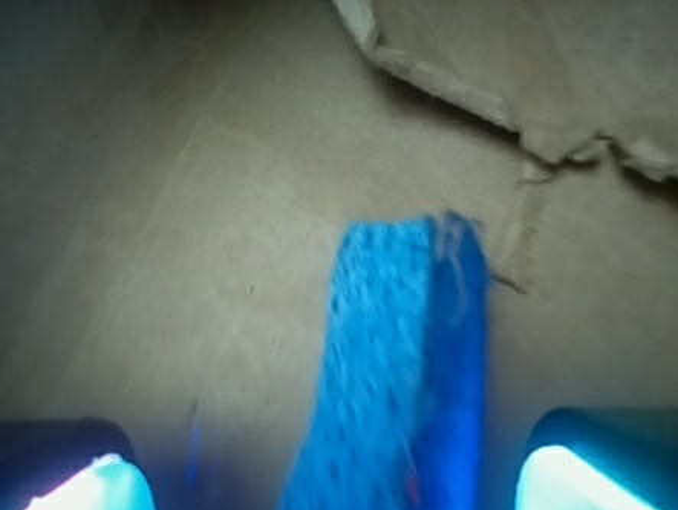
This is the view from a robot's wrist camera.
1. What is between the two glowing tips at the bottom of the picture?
A blue, sponge-like block
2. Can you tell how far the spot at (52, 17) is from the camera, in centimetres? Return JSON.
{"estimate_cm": 8.6}
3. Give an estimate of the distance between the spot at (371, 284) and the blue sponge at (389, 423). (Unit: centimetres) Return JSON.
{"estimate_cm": 1.8}
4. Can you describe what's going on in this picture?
A blue, porous-looking block sits in the lower middle of the view against a plain brownish surface. A ragged piece of brown material with a torn edge is at the upper right. Two dark gripper tips with bright, glowing patches show at the bottom left and right corners.
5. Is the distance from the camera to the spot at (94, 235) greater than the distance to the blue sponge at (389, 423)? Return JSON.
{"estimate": true}
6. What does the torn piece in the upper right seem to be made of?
It looks like brown cardboard with a ragged, torn edge.
